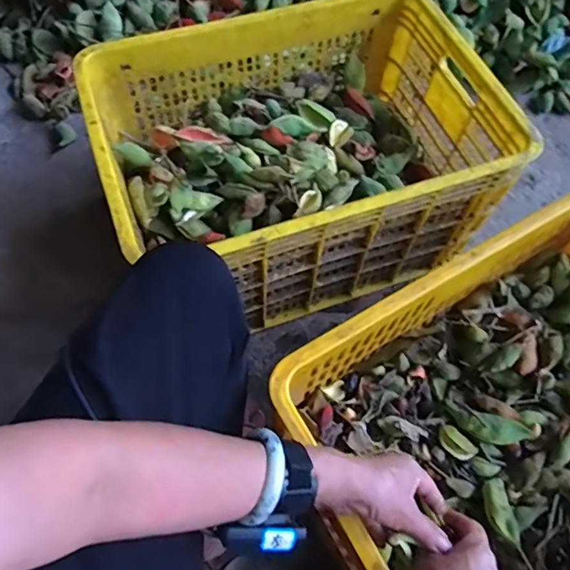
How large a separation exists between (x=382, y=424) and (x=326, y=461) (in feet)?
0.98

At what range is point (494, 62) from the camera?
3.901 feet

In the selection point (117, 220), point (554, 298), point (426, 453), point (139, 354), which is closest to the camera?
point (139, 354)

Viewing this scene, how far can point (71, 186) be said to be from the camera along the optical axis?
3.352 feet

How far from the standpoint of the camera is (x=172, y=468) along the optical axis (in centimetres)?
33.1

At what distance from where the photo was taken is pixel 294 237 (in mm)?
637

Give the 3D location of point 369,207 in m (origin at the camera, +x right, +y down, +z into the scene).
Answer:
(0.108, -0.101, 0.639)

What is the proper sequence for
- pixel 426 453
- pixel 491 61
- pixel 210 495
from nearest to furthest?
pixel 210 495 < pixel 426 453 < pixel 491 61

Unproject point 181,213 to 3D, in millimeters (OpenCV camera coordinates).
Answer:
(-154, -106, 738)

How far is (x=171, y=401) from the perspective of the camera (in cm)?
44.0

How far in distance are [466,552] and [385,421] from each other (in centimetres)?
25.0

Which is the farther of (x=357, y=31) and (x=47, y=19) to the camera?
(x=47, y=19)

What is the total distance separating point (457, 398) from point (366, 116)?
0.50 metres

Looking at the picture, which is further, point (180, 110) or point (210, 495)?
point (180, 110)

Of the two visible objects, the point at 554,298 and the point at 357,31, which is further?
the point at 357,31

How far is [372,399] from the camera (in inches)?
27.99

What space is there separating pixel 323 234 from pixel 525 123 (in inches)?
13.57

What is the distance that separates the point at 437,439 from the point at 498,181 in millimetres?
374

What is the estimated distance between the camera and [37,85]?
3.557ft

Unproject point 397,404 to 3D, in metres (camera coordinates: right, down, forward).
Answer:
(0.159, 0.167, 0.708)

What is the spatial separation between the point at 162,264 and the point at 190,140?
1.220ft

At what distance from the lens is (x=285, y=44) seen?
85.5 cm

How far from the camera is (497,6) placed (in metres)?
1.16
